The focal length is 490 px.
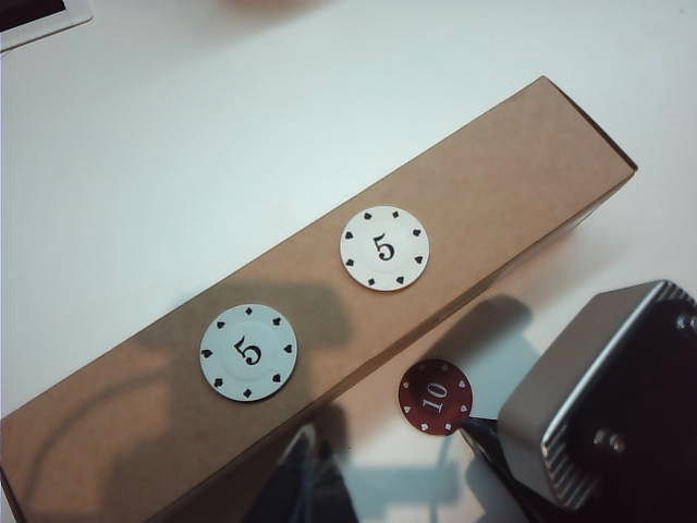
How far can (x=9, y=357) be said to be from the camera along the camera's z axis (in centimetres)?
26.2

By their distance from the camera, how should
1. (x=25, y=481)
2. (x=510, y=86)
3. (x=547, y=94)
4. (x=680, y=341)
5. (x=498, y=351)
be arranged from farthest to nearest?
(x=510, y=86) → (x=498, y=351) → (x=547, y=94) → (x=25, y=481) → (x=680, y=341)

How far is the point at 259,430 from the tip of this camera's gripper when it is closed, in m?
0.105

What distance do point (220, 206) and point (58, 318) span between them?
10.5 cm

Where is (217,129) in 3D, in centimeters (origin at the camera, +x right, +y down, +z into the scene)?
(-8.6, -8.2, 30.4)

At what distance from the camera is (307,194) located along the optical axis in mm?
293

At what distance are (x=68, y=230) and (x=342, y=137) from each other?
0.549ft

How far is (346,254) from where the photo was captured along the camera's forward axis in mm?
210

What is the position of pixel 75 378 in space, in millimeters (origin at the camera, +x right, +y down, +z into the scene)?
(-111, 46, 196)

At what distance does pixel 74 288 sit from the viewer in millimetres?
273

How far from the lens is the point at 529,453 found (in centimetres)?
14.3

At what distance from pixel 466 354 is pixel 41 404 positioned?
0.197m

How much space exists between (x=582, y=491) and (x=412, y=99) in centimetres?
24.4

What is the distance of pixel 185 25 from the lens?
0.325m

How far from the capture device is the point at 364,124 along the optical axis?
30.7cm

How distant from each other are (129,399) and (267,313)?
2.44 inches

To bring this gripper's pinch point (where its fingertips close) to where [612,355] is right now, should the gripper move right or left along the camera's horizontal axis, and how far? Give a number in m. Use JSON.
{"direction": "right", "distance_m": 0.075}

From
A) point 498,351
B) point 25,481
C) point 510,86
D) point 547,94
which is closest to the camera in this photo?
point 25,481

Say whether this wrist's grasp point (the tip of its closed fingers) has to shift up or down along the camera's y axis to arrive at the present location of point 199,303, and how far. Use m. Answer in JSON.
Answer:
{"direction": "up", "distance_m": 0.021}

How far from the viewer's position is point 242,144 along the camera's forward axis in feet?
0.989

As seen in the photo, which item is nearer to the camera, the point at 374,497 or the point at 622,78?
the point at 374,497

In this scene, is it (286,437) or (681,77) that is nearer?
(286,437)

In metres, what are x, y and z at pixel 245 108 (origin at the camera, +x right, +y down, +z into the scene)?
(-0.070, -0.096, 0.309)

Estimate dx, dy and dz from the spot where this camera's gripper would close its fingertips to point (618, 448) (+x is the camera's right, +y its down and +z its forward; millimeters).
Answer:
(79, 12, 38)

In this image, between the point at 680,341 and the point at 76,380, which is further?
the point at 76,380

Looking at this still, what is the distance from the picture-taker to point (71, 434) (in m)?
0.190

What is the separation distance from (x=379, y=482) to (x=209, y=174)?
19.6 centimetres
